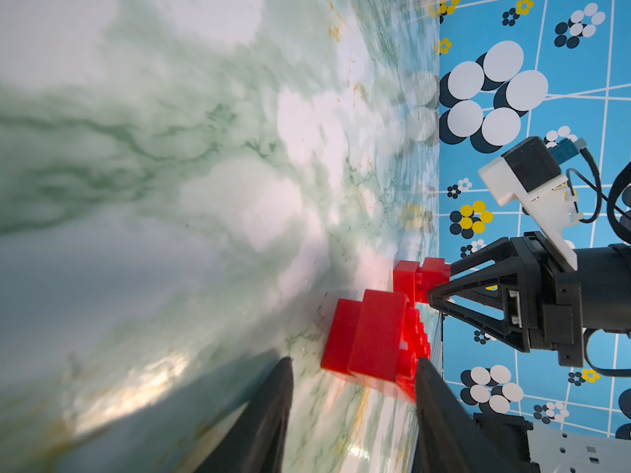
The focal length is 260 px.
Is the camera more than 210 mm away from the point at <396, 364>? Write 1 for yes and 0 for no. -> 0
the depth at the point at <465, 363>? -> Approx. 68.5 cm.
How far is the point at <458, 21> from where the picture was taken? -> Approx. 54.6 cm.
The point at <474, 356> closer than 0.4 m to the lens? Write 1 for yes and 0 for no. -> 0
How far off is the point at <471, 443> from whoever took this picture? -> Approx. 5.9 cm.
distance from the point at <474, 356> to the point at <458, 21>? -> Approx. 77.7 cm.
